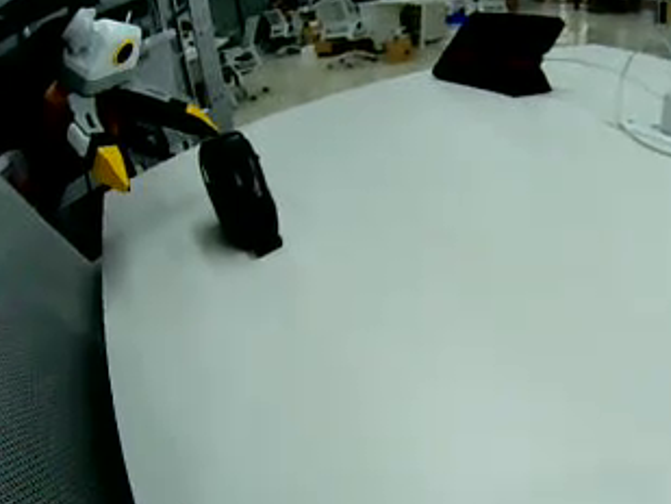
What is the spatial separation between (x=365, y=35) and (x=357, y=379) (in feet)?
14.066

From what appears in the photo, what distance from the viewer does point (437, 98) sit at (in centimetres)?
59.5

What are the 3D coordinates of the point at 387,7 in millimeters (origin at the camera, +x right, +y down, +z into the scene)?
(337, -2224, 3772)

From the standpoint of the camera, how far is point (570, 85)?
58.1cm

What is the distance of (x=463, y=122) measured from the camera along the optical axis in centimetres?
50.3

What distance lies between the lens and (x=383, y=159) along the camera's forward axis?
45.6 cm

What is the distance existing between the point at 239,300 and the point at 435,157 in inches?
9.34

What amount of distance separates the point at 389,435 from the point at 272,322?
11.6cm

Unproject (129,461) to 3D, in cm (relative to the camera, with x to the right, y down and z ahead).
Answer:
(-12.3, 10.9, 22.2)

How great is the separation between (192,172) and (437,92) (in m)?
0.351

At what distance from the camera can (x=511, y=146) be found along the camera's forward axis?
433mm

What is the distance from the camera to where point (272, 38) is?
479.2 centimetres

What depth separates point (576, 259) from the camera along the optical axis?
273 mm

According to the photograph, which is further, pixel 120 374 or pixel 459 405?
pixel 120 374

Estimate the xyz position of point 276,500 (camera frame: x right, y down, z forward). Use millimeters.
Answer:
(-33, 110, 188)

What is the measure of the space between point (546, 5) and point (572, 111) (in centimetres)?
537.9

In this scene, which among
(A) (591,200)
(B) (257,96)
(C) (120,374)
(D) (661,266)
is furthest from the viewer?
(B) (257,96)

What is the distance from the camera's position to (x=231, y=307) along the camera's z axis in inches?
12.34

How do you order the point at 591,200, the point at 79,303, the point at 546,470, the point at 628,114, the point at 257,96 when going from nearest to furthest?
the point at 546,470 → the point at 591,200 → the point at 79,303 → the point at 628,114 → the point at 257,96

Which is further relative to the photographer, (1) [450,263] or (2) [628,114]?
(2) [628,114]

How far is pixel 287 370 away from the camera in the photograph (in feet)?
0.830

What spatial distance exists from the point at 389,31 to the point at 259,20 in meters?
1.918

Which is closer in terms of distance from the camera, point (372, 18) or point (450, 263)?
point (450, 263)
